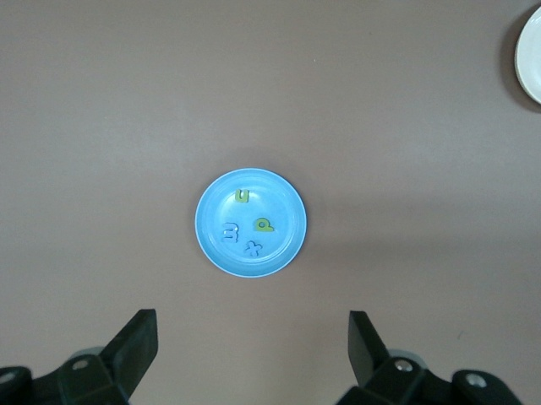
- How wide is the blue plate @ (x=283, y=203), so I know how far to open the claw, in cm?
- roughly 20.0 centimeters
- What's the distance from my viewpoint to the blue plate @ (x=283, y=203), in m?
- roughly 0.607 meters
